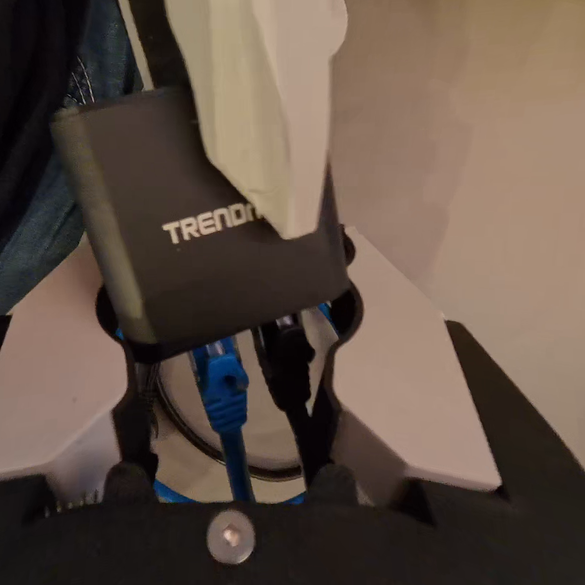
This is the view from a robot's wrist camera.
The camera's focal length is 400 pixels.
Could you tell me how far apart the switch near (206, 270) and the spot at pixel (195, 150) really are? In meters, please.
My estimate is 0.023 m.
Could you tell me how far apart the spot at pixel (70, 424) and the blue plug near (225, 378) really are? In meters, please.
My estimate is 0.039 m.
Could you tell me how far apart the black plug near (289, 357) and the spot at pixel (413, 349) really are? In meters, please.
My estimate is 0.029 m.
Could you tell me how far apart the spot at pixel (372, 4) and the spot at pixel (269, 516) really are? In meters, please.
My estimate is 0.341 m.
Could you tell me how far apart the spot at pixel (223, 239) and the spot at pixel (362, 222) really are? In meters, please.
My estimate is 0.209 m.
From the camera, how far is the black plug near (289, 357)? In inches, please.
Depth: 4.0 in.
